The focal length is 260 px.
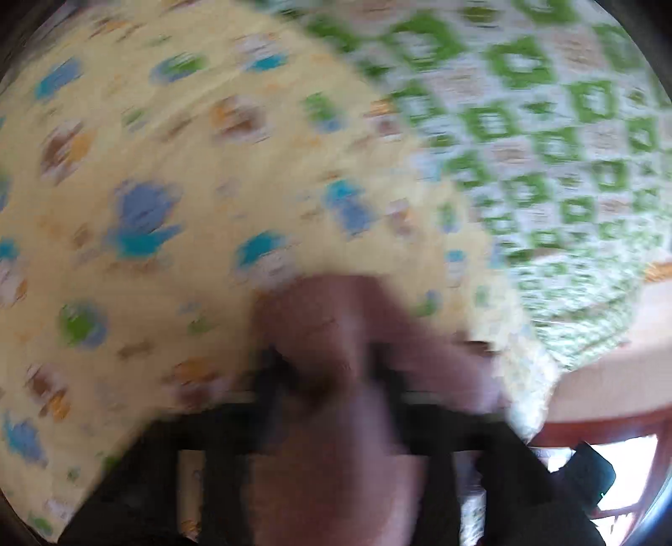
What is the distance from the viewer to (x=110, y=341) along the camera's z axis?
0.287ft

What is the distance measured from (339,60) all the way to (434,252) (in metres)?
0.174

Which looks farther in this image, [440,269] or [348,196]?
[440,269]

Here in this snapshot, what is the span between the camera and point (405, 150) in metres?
0.180

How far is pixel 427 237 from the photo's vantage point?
202 millimetres

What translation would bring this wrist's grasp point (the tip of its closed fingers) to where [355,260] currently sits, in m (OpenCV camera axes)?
(0.016, -0.048, 0.029)

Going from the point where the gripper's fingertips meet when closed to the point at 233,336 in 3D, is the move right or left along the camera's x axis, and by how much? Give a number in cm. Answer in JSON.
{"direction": "left", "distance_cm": 4.8}

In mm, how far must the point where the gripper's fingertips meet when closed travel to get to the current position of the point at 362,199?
96

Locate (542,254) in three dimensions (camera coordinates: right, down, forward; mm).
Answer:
(276, -36, 255)

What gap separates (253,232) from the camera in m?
0.121

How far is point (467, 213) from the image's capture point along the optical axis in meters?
0.234

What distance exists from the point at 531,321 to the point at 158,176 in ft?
1.966

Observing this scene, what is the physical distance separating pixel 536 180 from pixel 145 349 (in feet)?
1.036

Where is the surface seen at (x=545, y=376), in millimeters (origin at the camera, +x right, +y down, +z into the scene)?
(669, 294, 563)

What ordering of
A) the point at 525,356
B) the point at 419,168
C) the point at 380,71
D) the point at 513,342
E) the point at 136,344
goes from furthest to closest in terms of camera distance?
the point at 525,356 → the point at 513,342 → the point at 419,168 → the point at 380,71 → the point at 136,344

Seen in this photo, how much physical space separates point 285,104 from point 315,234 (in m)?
0.081

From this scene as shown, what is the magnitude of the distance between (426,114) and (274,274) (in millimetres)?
172

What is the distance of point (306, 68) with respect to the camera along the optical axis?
0.415 ft

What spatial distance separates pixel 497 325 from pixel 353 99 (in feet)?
1.079

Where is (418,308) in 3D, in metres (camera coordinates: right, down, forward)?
(0.071, 0.021, 0.201)

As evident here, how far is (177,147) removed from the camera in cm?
9.6

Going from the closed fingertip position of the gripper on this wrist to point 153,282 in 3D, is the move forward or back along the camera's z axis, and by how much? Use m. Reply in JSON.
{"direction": "back", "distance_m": 0.033}

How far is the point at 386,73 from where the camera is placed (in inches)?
5.61

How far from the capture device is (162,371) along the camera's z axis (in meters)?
0.103

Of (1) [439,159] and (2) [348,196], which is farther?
(1) [439,159]

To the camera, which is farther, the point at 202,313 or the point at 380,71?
the point at 380,71

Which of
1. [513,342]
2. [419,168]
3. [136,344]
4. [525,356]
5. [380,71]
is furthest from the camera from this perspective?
[525,356]
